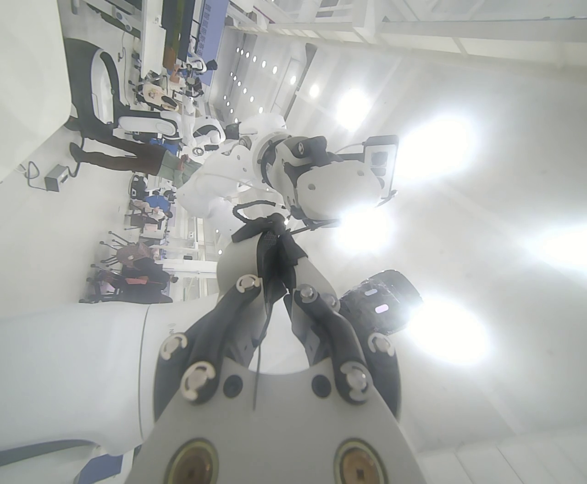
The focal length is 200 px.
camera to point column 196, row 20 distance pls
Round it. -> 5.0 m
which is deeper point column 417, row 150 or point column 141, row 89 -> Point column 417, row 150
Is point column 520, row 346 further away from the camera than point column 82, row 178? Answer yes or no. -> Yes
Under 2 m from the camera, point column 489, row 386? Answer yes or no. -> No
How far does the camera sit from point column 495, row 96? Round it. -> 3.7 m
